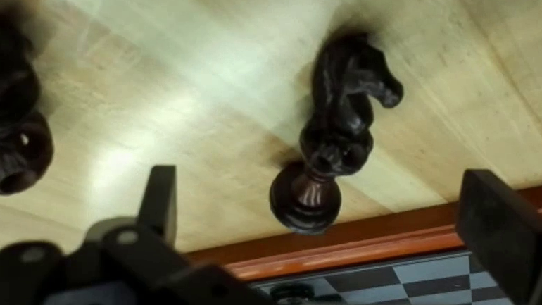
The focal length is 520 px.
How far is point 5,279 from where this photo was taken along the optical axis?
0.308 feet

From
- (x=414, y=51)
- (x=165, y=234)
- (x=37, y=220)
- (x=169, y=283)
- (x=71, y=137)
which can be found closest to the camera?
(x=169, y=283)

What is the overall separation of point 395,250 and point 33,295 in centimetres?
22.3

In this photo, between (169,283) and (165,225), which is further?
(165,225)

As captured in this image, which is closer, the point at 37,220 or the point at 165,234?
the point at 165,234

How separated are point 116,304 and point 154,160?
0.339ft

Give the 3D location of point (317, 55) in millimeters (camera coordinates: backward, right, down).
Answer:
(-162, 14, -31)

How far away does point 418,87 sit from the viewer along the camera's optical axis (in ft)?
0.601

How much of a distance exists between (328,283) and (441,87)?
169mm

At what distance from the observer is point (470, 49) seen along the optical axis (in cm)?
16.8

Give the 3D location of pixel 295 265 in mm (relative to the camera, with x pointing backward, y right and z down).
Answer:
(-298, 14, 63)

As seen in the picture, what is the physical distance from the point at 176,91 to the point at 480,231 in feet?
0.335

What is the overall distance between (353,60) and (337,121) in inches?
0.96

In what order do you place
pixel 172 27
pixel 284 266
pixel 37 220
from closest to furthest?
1. pixel 172 27
2. pixel 37 220
3. pixel 284 266

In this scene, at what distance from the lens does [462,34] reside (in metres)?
0.162

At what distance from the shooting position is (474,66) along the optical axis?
0.176 meters

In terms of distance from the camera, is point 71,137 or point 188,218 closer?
point 71,137

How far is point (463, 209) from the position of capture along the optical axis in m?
0.165

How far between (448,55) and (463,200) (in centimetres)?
4.6

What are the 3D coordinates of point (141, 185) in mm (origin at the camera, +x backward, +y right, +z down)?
(-229, -58, 15)

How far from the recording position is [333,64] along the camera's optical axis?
156mm

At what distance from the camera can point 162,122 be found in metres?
0.187

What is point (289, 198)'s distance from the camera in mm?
209
